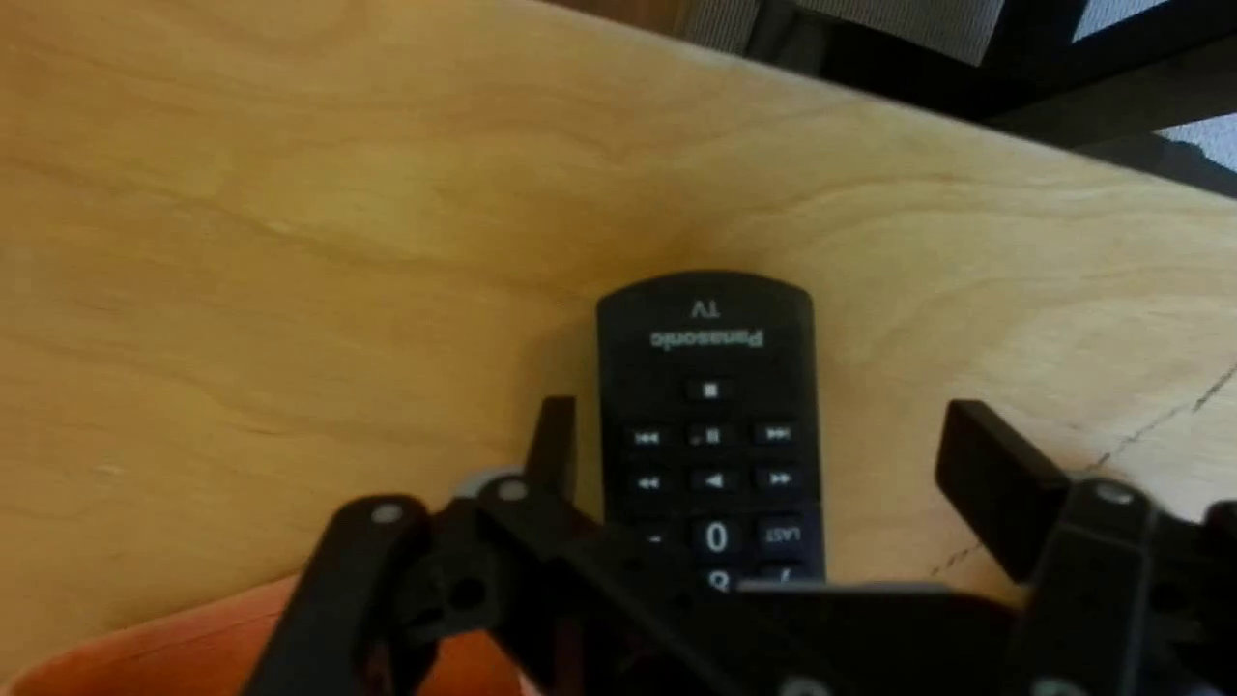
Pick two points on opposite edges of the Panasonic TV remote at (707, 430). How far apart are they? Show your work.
Actual size ≈ 4.8 cm
Edge pixels: (601, 435), (817, 426)
Size in pixels = √((817 - 601)² + (435 - 426)²) = 216 px
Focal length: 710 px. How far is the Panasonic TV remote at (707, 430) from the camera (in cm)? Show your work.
Depth = focal length · actual size / size in pixels = 710 · 4.8 / 216 = 15.8 cm
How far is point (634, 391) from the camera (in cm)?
15.5
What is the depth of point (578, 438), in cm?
18.4
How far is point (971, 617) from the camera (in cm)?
9.0
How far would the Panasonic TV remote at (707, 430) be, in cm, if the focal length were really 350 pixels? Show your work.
Depth = focal length · actual size / size in pixels = 350 · 4.8 / 216 = 7.8 cm
